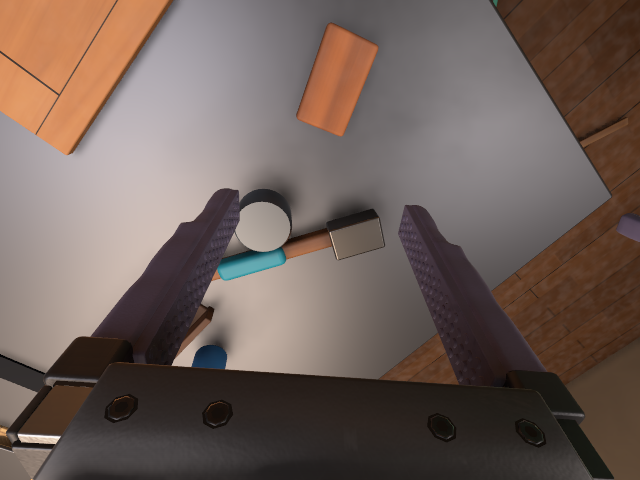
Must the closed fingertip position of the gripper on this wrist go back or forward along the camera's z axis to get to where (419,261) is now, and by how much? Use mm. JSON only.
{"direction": "back", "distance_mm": 31}

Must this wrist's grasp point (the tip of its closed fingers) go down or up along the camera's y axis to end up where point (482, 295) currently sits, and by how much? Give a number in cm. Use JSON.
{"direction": "down", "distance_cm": 3.1}

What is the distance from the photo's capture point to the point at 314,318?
2.057ft

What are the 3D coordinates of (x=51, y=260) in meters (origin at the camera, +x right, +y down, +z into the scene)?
(-0.419, 0.032, 0.522)

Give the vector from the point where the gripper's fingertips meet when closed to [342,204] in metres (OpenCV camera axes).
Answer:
(0.035, -0.042, 0.362)

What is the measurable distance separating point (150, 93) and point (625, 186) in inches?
72.64

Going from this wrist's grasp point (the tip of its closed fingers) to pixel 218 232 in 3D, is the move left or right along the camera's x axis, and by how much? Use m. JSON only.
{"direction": "left", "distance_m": 0.040}

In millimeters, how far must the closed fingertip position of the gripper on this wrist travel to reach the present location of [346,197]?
364

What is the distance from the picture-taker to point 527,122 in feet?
1.646

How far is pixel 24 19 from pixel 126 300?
479 mm

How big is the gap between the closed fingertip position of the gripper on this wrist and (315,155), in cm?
34.2

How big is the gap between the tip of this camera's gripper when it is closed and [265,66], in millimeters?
347

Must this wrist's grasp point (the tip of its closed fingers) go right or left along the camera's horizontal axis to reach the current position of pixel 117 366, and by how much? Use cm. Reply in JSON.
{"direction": "left", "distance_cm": 3.7}

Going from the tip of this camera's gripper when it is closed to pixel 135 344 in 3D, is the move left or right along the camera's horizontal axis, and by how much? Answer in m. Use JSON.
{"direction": "left", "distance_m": 0.043}

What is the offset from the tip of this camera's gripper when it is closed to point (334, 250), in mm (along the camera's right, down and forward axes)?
(22, 30, 344)

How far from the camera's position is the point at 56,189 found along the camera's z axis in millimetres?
475

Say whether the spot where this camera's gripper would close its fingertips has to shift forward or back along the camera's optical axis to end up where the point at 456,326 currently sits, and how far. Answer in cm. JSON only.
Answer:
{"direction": "back", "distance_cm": 6.7}

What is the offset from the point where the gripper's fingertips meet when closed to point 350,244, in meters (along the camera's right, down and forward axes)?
(0.046, 0.021, 0.341)

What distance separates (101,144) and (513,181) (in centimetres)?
61.9

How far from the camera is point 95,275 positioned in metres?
0.541
